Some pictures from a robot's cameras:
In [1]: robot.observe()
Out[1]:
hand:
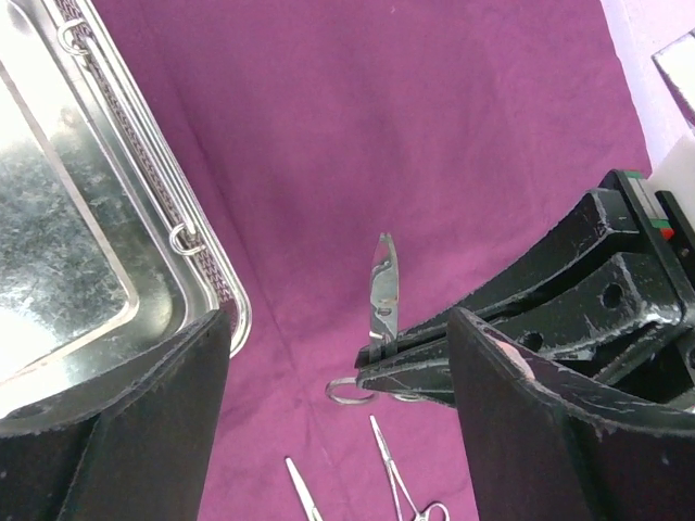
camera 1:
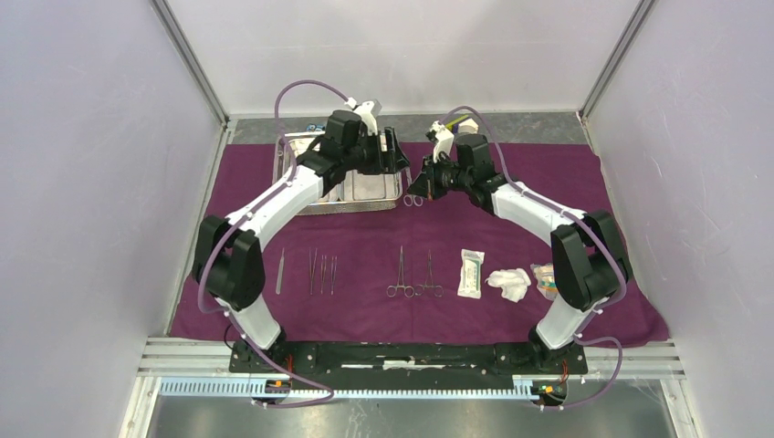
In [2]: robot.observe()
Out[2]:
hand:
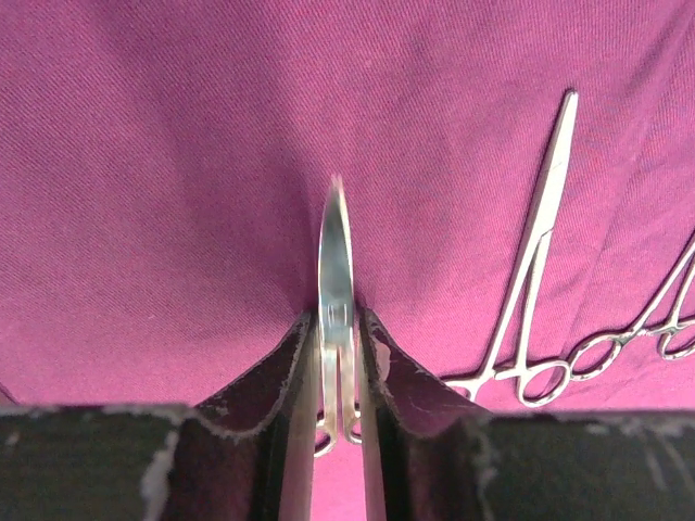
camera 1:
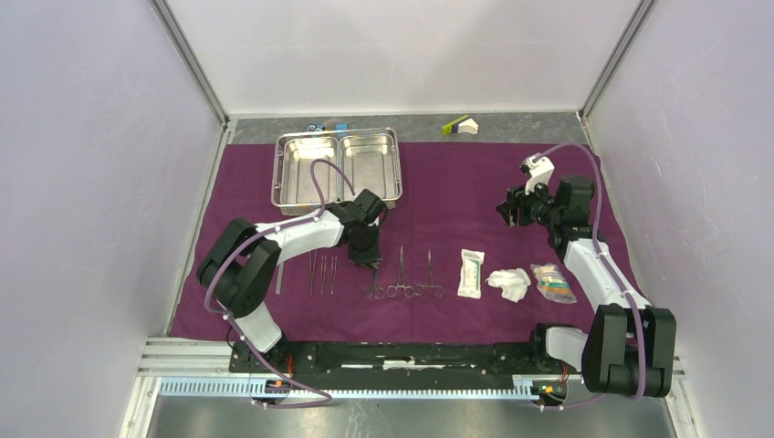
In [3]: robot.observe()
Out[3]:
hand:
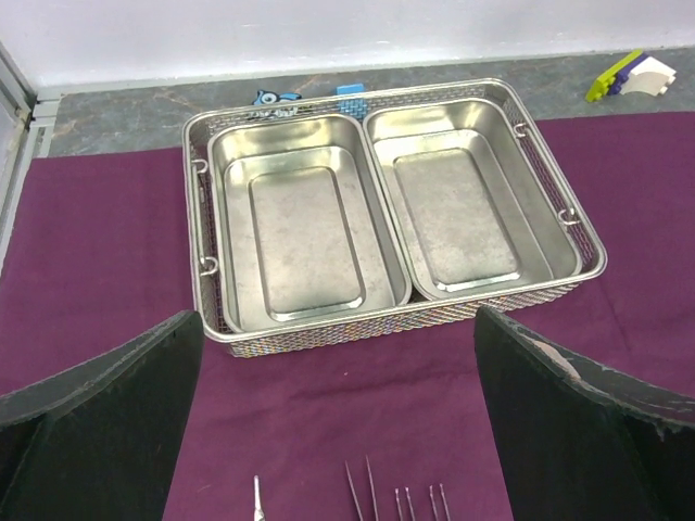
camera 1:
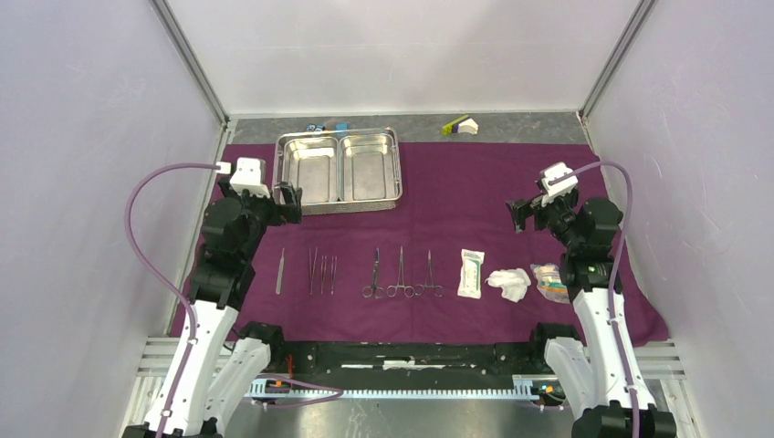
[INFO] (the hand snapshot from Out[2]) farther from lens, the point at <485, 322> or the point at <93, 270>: point at <485, 322>
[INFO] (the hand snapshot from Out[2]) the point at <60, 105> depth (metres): 0.094
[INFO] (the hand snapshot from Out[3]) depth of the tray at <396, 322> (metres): 0.399
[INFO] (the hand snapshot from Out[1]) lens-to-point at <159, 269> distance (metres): 0.289
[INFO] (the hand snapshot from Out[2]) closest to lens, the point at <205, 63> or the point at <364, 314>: point at <205, 63>
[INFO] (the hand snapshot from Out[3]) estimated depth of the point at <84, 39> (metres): 0.560
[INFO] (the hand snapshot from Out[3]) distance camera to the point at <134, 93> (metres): 0.580
